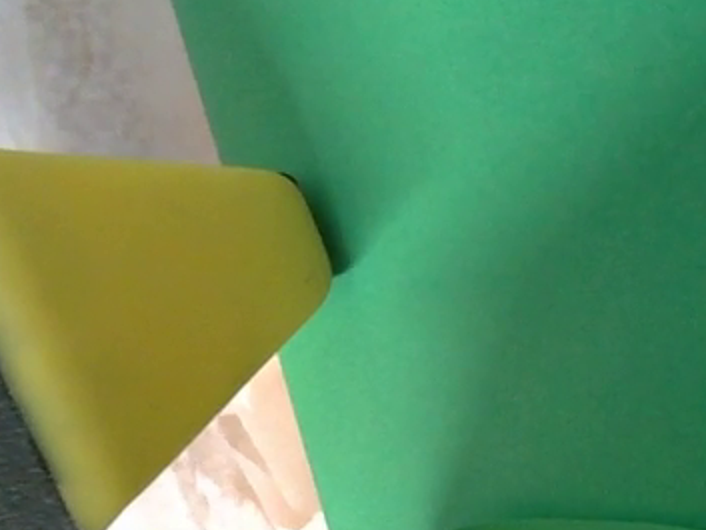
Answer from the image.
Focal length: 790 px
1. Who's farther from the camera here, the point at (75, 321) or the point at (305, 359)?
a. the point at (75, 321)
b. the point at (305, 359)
b
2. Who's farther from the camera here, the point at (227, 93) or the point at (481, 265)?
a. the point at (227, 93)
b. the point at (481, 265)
a
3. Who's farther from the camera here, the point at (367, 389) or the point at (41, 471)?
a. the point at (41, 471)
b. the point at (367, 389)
b
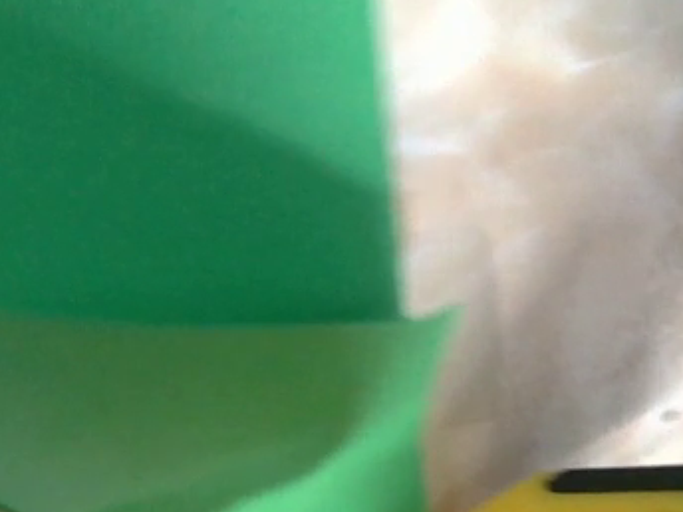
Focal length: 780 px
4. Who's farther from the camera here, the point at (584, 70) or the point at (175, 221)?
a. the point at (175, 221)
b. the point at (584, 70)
b
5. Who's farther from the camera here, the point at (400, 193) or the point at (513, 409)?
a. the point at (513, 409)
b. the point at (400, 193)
a
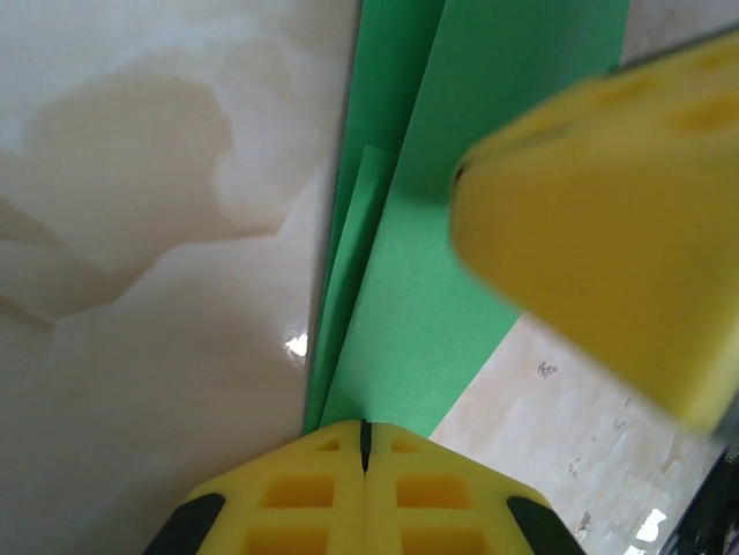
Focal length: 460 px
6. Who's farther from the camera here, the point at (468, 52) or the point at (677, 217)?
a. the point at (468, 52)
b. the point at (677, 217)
a
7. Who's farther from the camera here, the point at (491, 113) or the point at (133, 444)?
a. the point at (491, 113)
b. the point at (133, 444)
a
